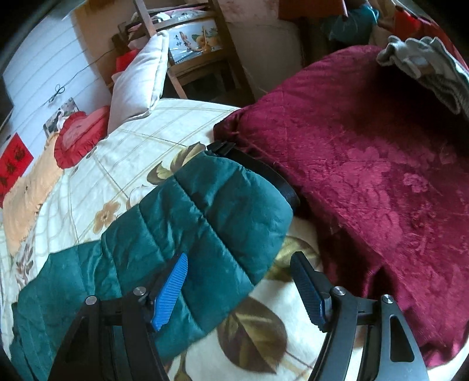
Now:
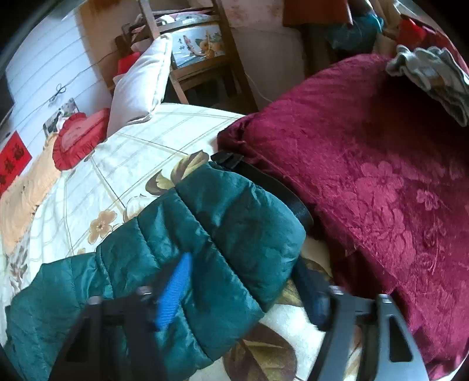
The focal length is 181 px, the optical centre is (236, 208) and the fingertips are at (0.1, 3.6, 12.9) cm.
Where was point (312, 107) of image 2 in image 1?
[303, 98]
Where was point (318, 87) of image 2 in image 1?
[309, 79]
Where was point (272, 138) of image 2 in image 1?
[264, 128]
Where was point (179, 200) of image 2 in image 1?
[177, 184]
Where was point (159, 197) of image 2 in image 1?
[159, 185]
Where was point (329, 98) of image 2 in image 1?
[319, 88]
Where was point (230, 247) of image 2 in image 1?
[221, 222]
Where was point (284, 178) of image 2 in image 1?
[274, 164]
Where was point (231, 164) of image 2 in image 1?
[224, 151]
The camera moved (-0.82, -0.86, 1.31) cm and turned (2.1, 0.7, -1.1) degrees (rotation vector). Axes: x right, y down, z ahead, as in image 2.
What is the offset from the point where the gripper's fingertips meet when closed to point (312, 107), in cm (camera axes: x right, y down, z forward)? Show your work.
Match in image 1: (303, 98)
Lens distortion: too large to triangulate
Depth by eye ≈ 19.1 cm
Right of the camera ≈ 9.8 cm
Down from the camera ≈ -12.9 cm
Offset = (right, down, depth) - fingertips = (9.8, -12.9, 19.1) - (0.1, 3.6, 12.9) = (9.7, -16.5, 6.2) cm
If I closed now, would that point be between the fingertips? no
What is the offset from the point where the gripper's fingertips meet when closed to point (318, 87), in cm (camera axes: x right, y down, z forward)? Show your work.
Match in image 1: (309, 79)
Lens distortion: too large to triangulate
Depth by eye ≈ 20.2 cm
Right of the camera ≈ 12.1 cm
Down from the camera ≈ -17.8 cm
Offset = (right, down, depth) - fingertips = (12.1, -17.8, 20.2) - (0.1, 3.6, 12.9) = (12.0, -21.4, 7.3) cm
If I closed now, would that point be between the fingertips? no
